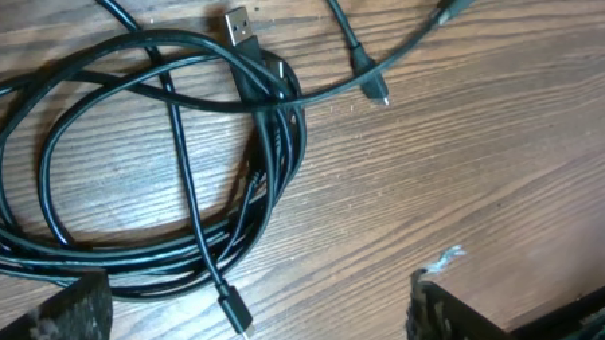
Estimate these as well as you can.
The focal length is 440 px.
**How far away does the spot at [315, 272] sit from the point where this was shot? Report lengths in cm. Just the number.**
29.5

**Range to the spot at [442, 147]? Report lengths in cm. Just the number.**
29.1

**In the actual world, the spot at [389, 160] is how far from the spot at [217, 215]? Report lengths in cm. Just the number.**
11.1

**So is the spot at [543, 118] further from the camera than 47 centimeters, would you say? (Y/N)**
N

